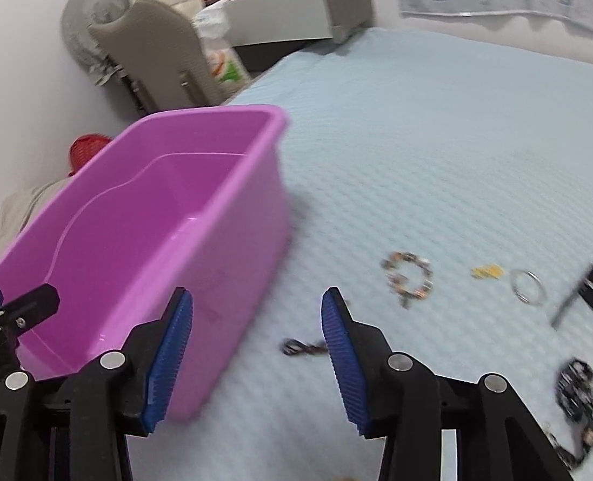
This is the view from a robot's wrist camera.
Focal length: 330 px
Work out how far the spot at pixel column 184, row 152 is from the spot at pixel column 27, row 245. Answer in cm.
~26.1 cm.
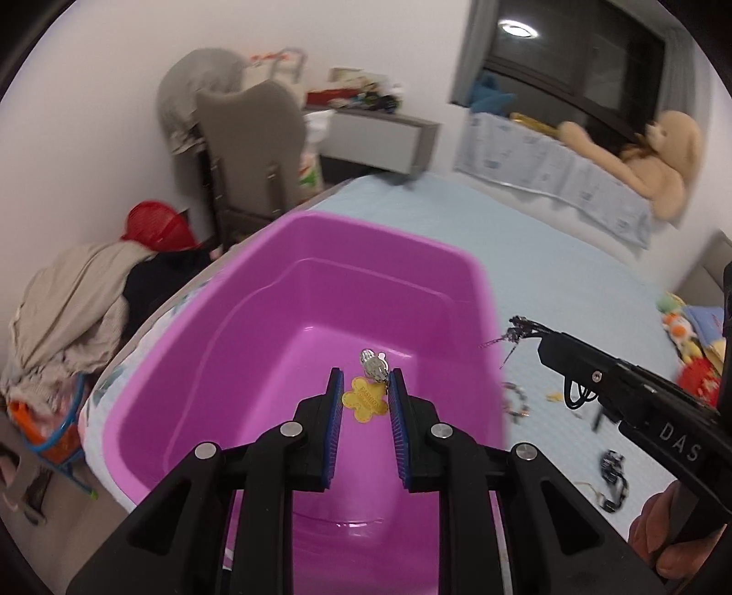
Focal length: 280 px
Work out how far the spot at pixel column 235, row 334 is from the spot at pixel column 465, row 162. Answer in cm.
~129.4 cm.
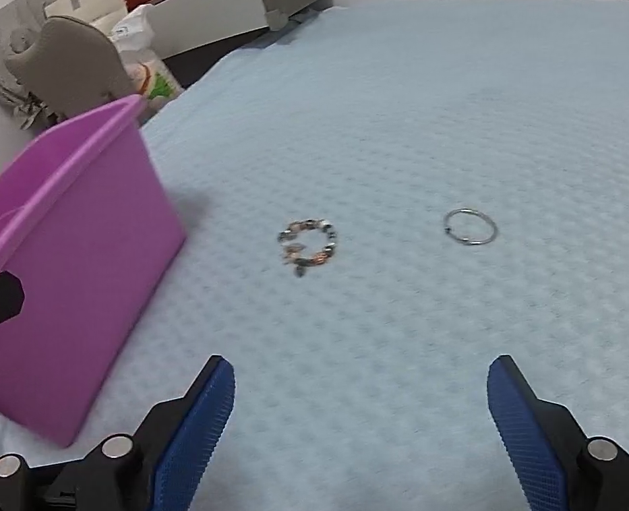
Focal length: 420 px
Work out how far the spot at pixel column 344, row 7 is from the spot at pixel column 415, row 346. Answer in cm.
~124.7 cm.
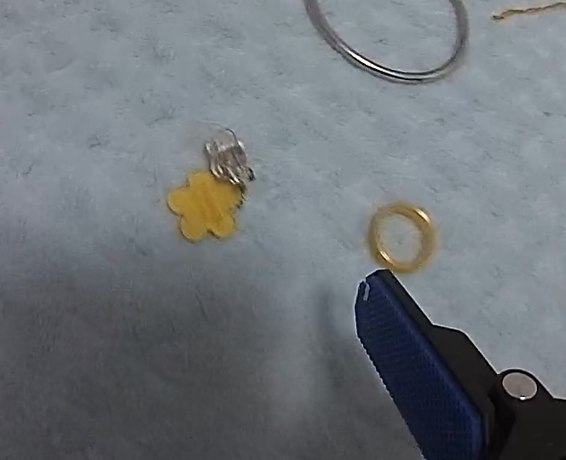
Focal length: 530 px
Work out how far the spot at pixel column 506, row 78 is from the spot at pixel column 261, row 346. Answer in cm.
~14.2 cm.
